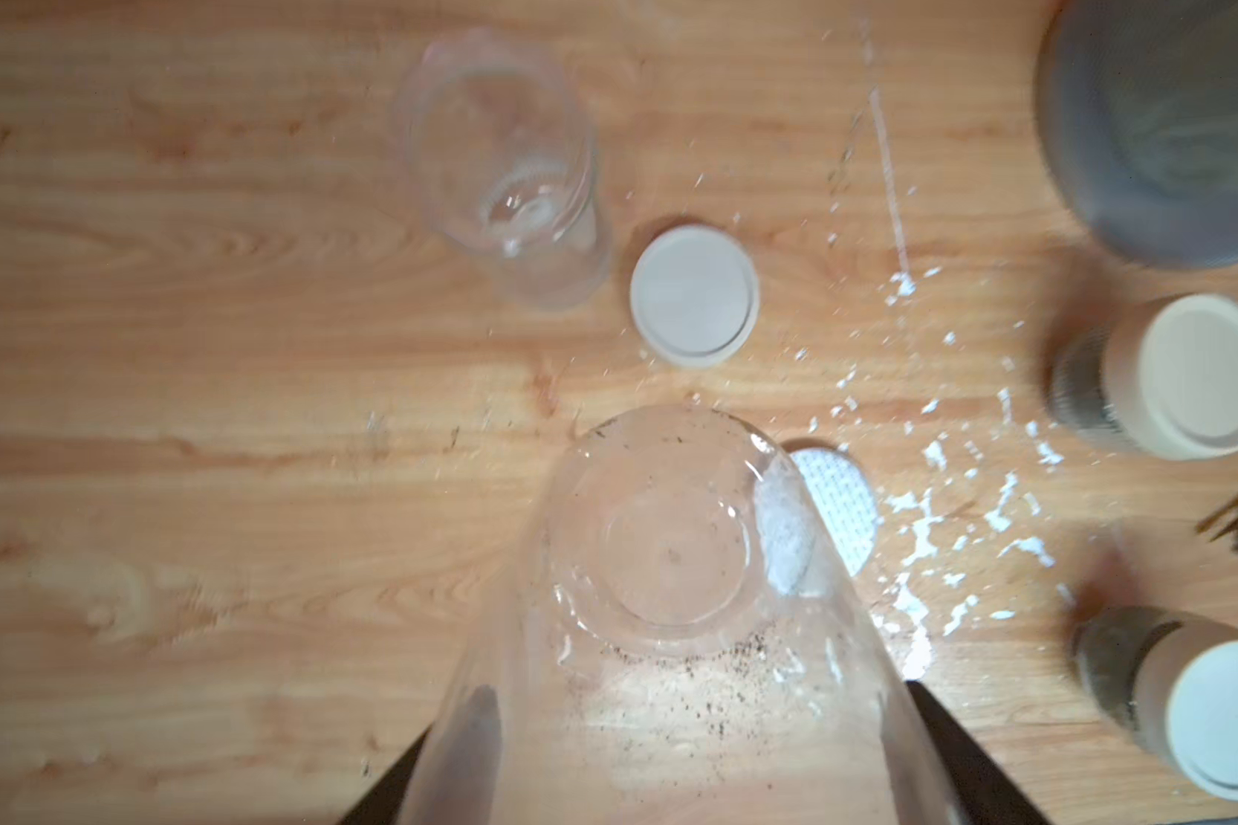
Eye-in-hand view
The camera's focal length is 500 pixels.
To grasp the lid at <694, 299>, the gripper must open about 78 mm.
